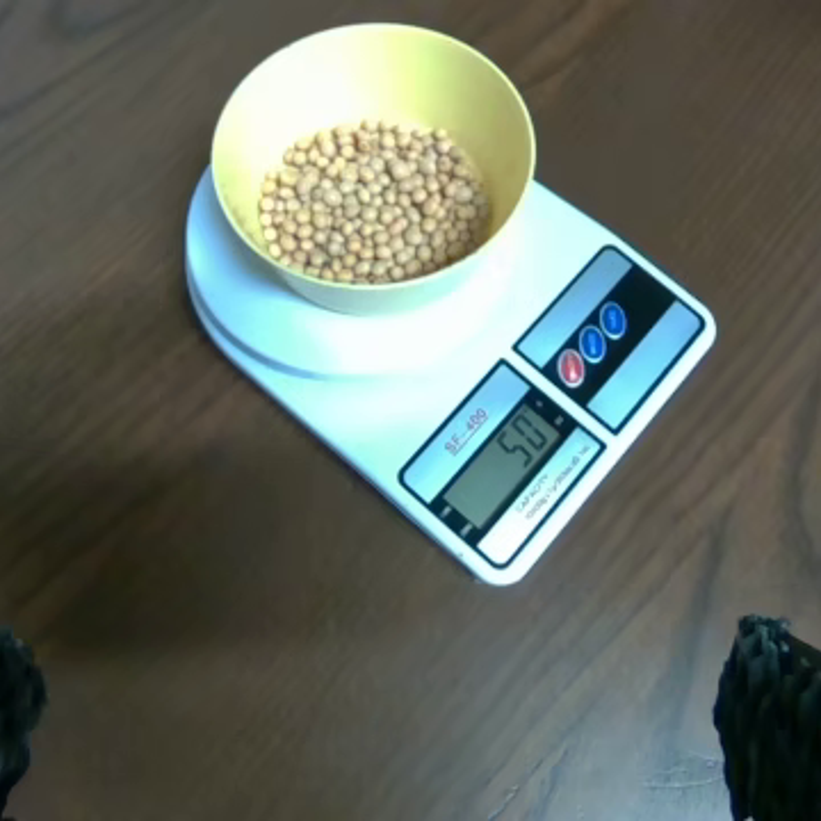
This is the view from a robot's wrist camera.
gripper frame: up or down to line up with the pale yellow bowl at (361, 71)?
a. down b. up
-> b
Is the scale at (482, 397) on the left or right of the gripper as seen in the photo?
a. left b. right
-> b
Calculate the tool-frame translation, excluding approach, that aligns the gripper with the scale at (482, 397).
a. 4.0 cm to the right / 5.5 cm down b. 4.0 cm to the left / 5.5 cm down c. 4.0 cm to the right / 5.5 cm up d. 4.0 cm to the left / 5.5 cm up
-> a
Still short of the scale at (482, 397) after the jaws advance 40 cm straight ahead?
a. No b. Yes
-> a
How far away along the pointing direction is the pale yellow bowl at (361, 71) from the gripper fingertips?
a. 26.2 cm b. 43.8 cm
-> a
